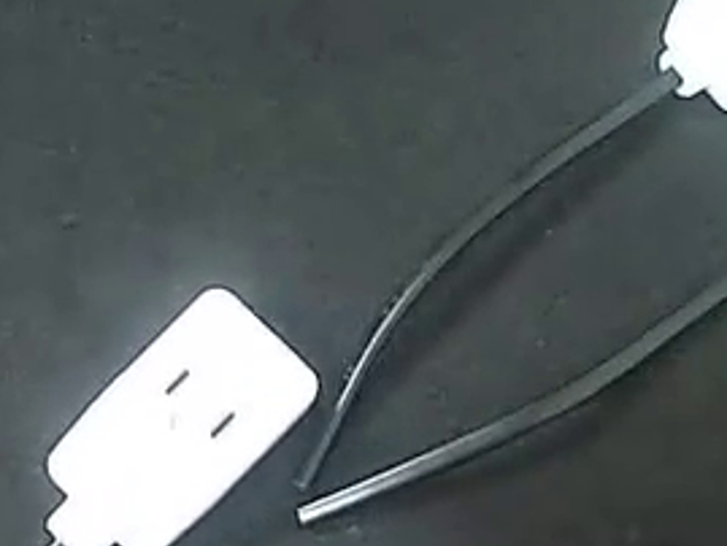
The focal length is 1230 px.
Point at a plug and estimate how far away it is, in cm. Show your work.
Position in the image: (217, 390)
Edge pixels: (62, 543), (273, 333)
Span in pixels = √((273 - 62)² + (543 - 333)²) = 298 px
Actual span ≈ 5.6 cm
Depth = focal length × actual span / span in pixels = 1230 × 5.6 / 298 = 23.1 cm
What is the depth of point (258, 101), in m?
0.280
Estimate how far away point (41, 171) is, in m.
0.272
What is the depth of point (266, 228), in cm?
26.9
